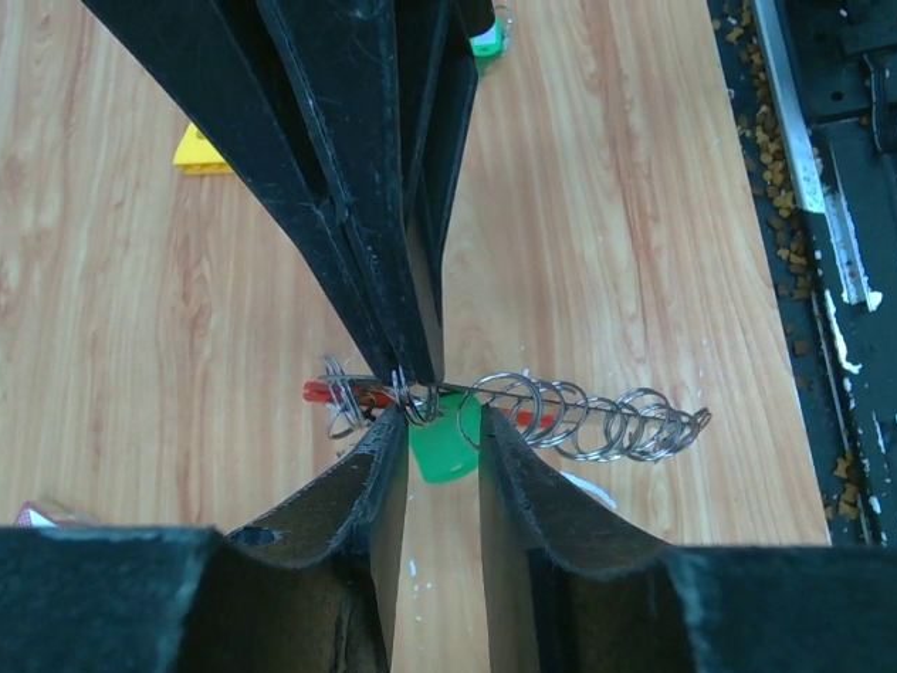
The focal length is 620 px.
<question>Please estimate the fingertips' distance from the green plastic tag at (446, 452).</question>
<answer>Looks like 0.6in.</answer>
